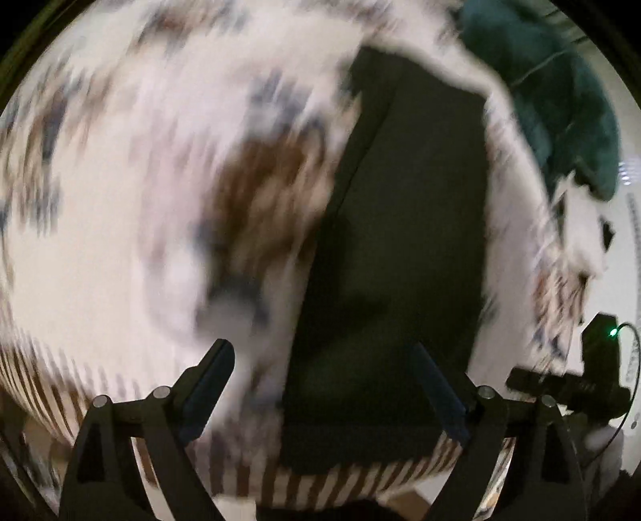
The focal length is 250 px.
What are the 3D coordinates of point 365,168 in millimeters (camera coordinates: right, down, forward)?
(45, -107, 238)

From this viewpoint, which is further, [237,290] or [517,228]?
[517,228]

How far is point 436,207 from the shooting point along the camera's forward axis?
273mm

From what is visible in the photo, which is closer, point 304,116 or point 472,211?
point 304,116

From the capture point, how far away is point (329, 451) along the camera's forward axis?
0.210 metres

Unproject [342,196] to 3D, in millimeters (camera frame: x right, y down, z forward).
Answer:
(20, -71, 229)

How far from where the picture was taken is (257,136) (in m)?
0.208

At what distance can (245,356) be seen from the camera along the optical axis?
0.195 m

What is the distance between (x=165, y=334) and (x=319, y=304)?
0.140 meters

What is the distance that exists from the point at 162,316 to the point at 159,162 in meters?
0.142

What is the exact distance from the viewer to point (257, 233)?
7.96 inches

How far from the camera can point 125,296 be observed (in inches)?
6.13

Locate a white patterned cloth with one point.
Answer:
(120, 225)

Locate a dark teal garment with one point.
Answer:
(561,100)

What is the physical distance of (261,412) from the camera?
0.641 feet

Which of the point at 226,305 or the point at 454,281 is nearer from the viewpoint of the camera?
the point at 226,305

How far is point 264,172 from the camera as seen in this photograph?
0.208m

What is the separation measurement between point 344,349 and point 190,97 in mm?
310

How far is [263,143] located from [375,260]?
16.1 centimetres
